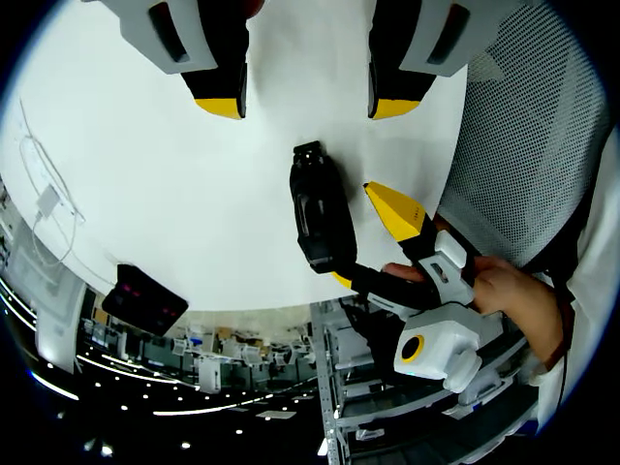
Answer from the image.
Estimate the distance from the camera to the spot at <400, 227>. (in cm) Approx. 12.8 cm.
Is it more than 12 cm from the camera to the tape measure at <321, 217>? Yes.
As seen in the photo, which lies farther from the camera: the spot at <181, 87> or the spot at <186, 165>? The spot at <186, 165>.
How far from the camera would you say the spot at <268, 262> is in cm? Approx. 31.8 cm.
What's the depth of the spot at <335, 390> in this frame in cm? Approx. 114.0 cm.
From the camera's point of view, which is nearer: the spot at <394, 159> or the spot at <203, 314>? The spot at <394, 159>.
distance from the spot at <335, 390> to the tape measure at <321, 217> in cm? Approx. 164.3 cm.
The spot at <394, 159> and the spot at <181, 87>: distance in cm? Approx. 21.1 cm.
